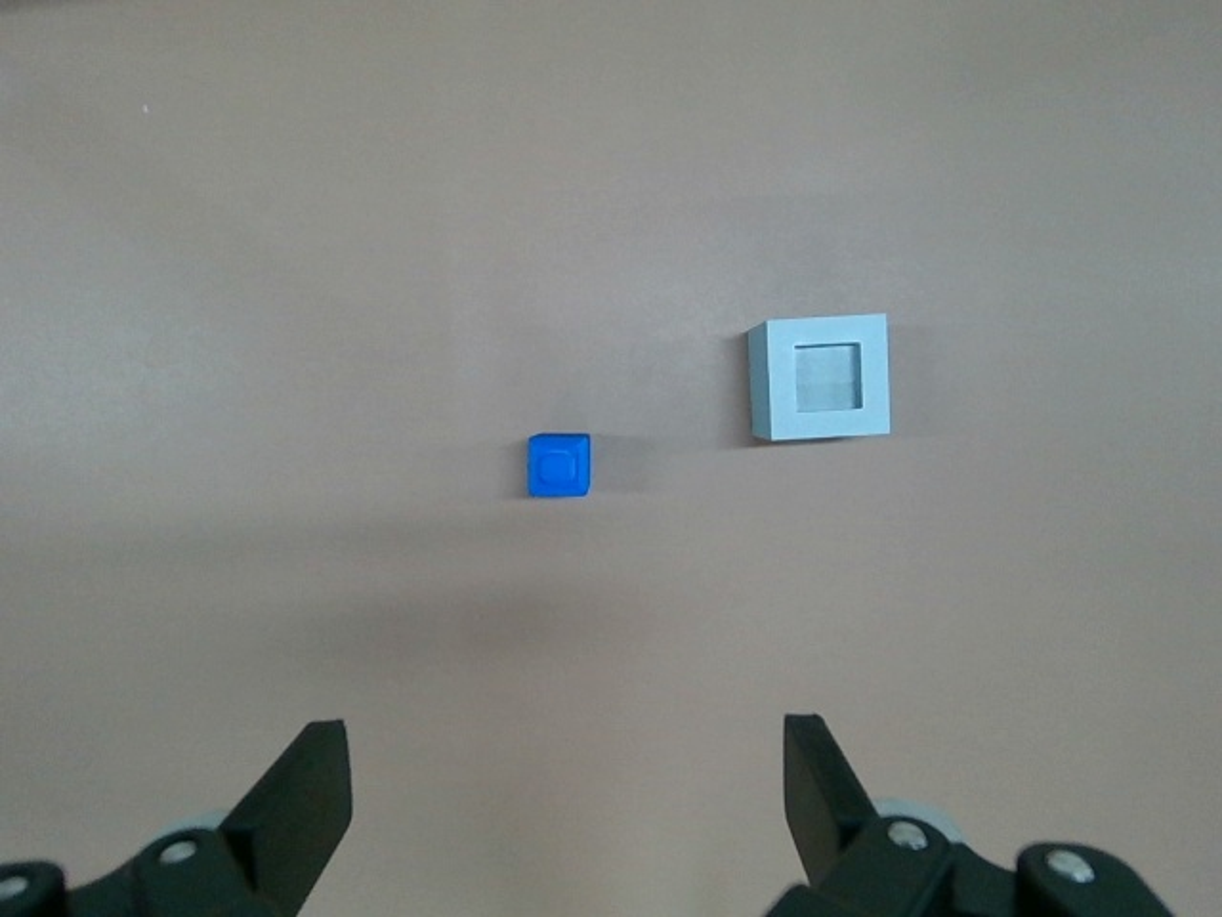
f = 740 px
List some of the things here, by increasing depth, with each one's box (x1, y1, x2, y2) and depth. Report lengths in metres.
1. blue cube: [527, 434, 592, 497]; 0.552 m
2. light blue square block: [748, 313, 890, 441]; 0.553 m

